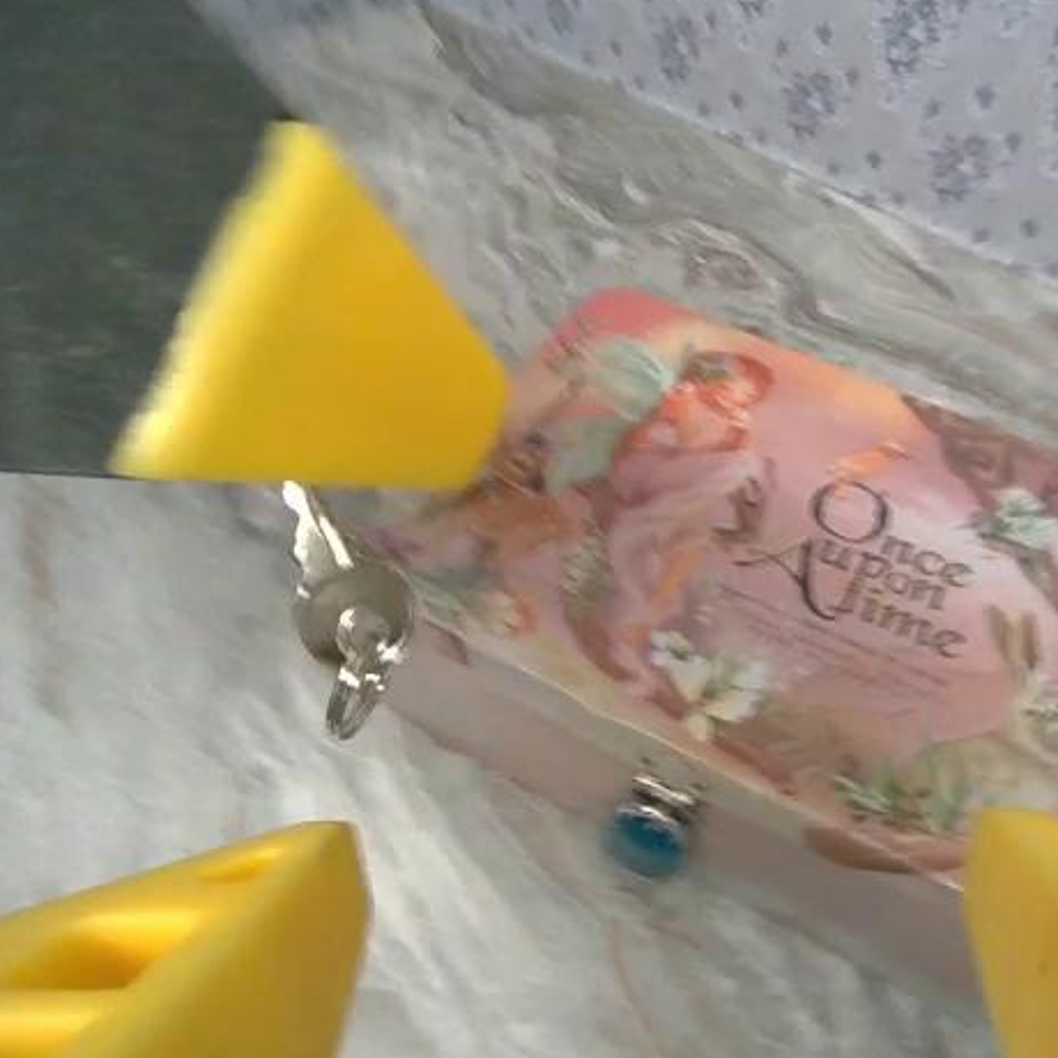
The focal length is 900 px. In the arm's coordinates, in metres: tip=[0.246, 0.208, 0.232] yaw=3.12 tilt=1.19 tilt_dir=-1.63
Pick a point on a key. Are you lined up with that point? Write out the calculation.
Key: at (353, 599)
Where the gripper would land, going straight down: below the image
Error right in the image ~ -0.037 m
Error up in the image ~ 0.028 m
Image right, in the arm's axes = (cos(yaw), sin(yaw)) = (cos(3.12), sin(3.12)) = (-1.000, 0.022)
Image up, in the arm's axes = (-sin(yaw), cos(yaw)) = (-0.022, -1.000)
Move = error right * image right + error up * image up = -0.037 * (-1.000, 0.022) + 0.028 * (-0.022, -1.000) = (0.036, -0.029) m
Target = tip + move = (0.246, 0.208) + (0.036, -0.029) = (0.282, 0.179) m
Length of the move = sqrt(0.036**2 + (-0.029)**2) = 0.046 m
Lined up (within 0.02 m)? 0.046 >= 0.02, so no
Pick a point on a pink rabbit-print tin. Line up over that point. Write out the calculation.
Pink rabbit-print tin: at (898, 619)
Where the gripper would land, going straight down: below the image
Error right in the image ~ 0.085 m
Error up in the image ~ 0.129 m
Image right, in the arm's axes = (cos(yaw), sin(yaw)) = (cos(3.12), sin(3.12)) = (-1.000, 0.022)
Image up, in the arm's axes = (-sin(yaw), cos(yaw)) = (-0.022, -1.000)
Move = error right * image right + error up * image up = 0.085 * (-1.000, 0.022) + 0.129 * (-0.022, -1.000) = (-0.088, -0.127) m
Target = tip + move = (0.246, 0.208) + (-0.088, -0.127) = (0.158, 0.081) m
Length of the move = sqrt((-0.088)**2 + (-0.127)**2) = 0.155 m
Lined up before moving (within 0.02 m)? 0.155 >= 0.02, so no
